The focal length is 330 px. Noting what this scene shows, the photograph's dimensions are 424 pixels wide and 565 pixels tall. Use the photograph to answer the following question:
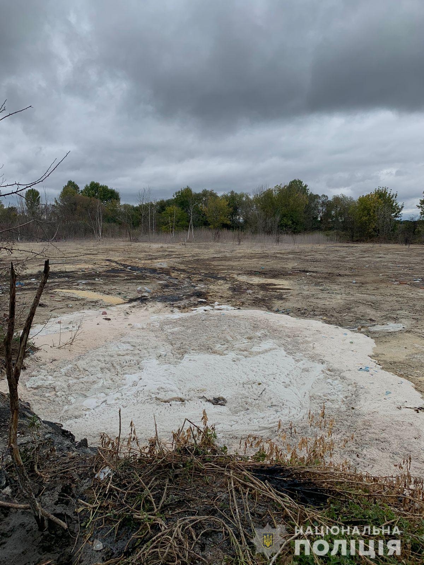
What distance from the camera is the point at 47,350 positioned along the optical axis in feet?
14.2

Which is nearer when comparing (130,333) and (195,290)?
(130,333)

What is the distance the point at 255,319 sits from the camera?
19.4 feet

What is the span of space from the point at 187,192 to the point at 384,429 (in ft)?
143

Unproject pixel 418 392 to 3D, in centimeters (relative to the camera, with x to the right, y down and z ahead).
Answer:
(220, 117, 348)

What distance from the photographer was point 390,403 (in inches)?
129

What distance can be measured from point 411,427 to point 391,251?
21576mm

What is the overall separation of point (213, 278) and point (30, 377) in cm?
720

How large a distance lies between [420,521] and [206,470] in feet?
3.37

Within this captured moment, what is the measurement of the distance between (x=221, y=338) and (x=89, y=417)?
7.72 ft

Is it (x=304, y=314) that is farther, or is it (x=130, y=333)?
(x=304, y=314)

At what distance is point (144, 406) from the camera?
3.29 metres

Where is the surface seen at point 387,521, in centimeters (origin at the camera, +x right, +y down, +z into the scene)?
(77, 105, 143)

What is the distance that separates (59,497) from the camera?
5.20ft

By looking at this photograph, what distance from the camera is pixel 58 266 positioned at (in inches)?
480

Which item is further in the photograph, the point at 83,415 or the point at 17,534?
the point at 83,415

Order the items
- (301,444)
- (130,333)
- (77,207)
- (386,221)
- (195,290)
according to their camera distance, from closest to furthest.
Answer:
(301,444) → (130,333) → (195,290) → (386,221) → (77,207)

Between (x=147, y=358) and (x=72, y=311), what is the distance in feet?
8.29

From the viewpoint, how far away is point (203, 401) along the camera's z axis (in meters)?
3.41

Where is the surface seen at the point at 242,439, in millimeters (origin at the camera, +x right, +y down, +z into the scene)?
(255, 1295, 2697)

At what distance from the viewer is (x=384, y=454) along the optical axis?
255cm

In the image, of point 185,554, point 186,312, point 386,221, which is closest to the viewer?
point 185,554

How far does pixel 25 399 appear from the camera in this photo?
3.29 m
